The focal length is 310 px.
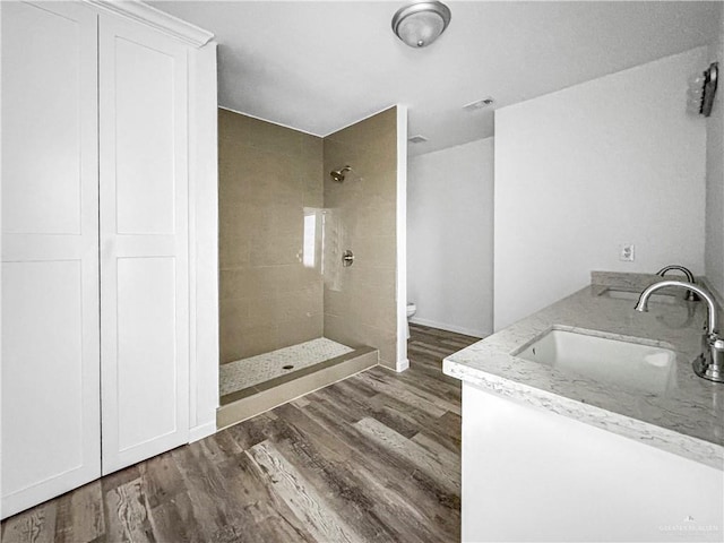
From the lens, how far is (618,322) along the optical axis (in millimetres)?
1114

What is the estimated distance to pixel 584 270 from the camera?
232 cm

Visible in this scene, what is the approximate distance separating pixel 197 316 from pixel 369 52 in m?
1.92

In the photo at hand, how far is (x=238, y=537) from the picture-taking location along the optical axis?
115 cm

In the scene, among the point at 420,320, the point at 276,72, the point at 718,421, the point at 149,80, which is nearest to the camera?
the point at 718,421

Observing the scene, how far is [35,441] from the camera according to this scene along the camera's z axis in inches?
51.1

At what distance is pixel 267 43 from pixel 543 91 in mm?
2060

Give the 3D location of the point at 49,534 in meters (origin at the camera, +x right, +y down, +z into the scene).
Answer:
(-1.19, 1.00, 1.17)

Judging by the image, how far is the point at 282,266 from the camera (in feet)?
10.4

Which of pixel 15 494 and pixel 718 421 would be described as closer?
pixel 718 421

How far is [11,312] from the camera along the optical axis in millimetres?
1249

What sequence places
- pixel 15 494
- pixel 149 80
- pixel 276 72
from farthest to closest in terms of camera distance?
pixel 276 72, pixel 149 80, pixel 15 494

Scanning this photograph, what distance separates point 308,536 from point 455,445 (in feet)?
2.92

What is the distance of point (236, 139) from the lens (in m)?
2.81

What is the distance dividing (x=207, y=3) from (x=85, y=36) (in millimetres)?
571

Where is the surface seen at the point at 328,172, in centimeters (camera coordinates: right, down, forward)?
(-37, -109, 338)

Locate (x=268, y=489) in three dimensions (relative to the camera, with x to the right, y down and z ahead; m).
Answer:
(-0.42, 0.98, 1.38)

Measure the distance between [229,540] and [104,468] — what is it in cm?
80

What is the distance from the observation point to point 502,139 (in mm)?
2699

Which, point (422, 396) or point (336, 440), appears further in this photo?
point (422, 396)

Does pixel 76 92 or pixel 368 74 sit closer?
pixel 76 92

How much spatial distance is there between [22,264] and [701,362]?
7.49 feet

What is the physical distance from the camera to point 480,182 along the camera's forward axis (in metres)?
3.68
